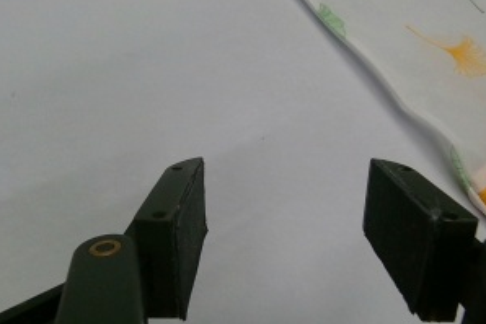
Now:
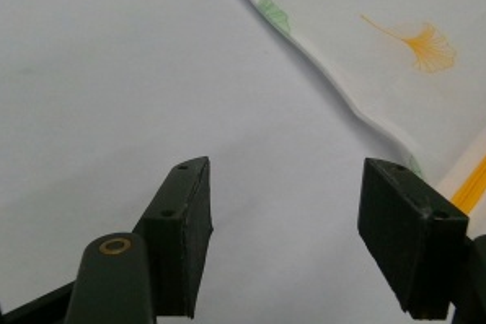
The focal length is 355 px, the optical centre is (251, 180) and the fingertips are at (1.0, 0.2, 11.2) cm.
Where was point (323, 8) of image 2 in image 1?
[374, 18]
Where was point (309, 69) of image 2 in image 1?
[360, 68]
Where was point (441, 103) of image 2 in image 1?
[478, 104]
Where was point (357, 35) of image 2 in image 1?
[404, 42]
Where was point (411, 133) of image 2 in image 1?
[452, 127]
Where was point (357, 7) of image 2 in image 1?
[404, 18]
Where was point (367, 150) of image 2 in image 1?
[410, 141]
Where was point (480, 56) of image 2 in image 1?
out of view
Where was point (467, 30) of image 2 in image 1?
out of view
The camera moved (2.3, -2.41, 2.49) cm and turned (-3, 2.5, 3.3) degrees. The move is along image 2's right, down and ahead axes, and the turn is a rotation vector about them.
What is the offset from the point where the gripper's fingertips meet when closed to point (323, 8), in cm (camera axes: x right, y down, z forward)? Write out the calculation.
In image 1: (374, 18)
Lens distortion: small
Without the rotation = (374, 18) rotated by (3, -2.5, -3.3) degrees = (350, -9)
Shift in x = 350 - 323 = 27 px
Pixels from centre = 350 - 251 = 99 px
Depth = (focal length * move right - pixels from centre * move ahead) / shift = (355 * 2.3 - 99 * 2.49) / 27 = (816.5 - 246.51) / 27 = 569.99 / 27 = 21.1 cm
Right of the camera = (x - centre x) * depth / focal length = (323 - 251) * 21.1 / 355 = 4.3 cm
Down from the camera = (y - centre y) * depth / focal length = (8 - 180) * 21.1 / 355 = -10.2 cm
Offset = (right, down, depth) - fingertips = (4.3, -10.2, 21.1) - (1.0, 0.2, 11.2) = (3.3, -10.4, 9.9) cm
Would closing now pinch that exact spot? no
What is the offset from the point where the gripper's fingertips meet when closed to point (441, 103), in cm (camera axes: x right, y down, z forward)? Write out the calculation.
In image 1: (478, 104)
Lens distortion: small
Without the rotation = (478, 104) rotated by (3, -2.5, -3.3) degrees = (454, 74)
Shift in y = 74 - 103 = -29 px
Pixels from centre = 74 - 180 = -106 px
Depth = (focal length * move down - pixels from centre * move ahead) / shift = (355 * (-2.41) - (-106) * 2.49) / (-29) = (-855.55 - (-263.94)) / (-29) = -591.61 / (-29) = 20.4 cm
Right of the camera = (x - centre x) * depth / focal length = (441 - 251) * 20.4 / 355 = 10.9 cm
Down from the camera = (y - centre y) * depth / focal length = (103 - 180) * 20.4 / 355 = -4.4 cm
Offset = (right, down, depth) - fingertips = (10.9, -4.4, 20.4) - (1.0, 0.2, 11.2) = (9.9, -4.6, 9.2) cm
Would closing now pinch that exact spot? no
